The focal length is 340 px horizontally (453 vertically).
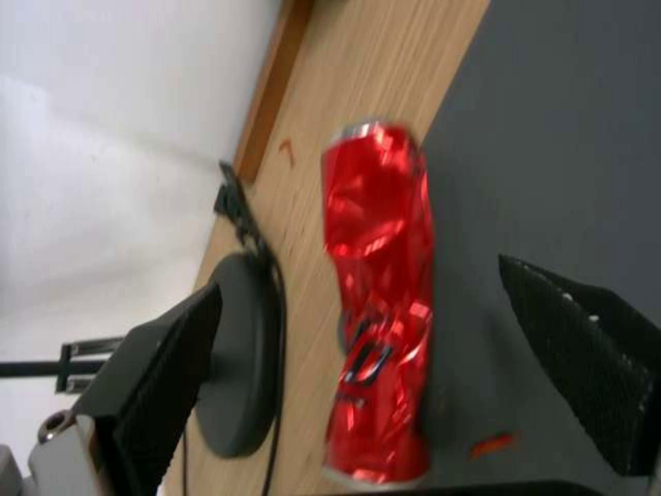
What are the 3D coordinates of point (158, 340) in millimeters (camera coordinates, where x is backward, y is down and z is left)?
(-88, 17, 45)

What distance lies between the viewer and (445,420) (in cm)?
21.4

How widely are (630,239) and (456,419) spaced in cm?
11.6

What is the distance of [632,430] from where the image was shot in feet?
0.227

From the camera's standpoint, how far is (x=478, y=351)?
0.211 meters

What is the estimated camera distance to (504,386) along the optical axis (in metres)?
0.195

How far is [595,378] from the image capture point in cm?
7.8

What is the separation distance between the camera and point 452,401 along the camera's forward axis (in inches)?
8.43

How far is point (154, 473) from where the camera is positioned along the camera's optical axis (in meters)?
0.081

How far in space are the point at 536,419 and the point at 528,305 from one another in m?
0.102

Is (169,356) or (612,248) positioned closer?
(169,356)

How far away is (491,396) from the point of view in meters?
0.198

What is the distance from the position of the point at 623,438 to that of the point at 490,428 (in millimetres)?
133

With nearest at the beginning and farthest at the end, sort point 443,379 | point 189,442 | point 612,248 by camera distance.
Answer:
point 612,248 < point 443,379 < point 189,442

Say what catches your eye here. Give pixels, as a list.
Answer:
- crushed red can (375, 304)

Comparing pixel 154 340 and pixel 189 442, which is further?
pixel 189 442

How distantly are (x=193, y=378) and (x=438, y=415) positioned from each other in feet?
0.556

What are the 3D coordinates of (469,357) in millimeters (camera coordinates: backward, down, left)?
(-214, 50, -89)
